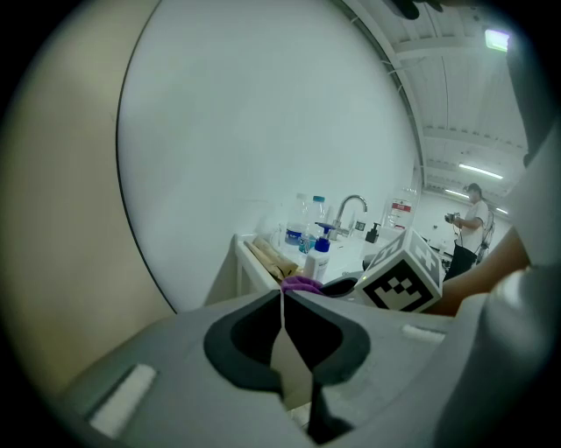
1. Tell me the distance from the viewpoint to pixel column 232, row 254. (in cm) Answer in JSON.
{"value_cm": 47.2}
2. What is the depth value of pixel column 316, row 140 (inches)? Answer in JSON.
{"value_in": 20.9}
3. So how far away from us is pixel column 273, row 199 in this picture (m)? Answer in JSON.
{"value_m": 0.505}
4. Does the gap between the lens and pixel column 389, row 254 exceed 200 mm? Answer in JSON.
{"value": false}
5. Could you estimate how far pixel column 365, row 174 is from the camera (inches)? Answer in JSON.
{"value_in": 33.1}
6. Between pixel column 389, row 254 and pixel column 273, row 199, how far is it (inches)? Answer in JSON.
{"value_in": 17.1}
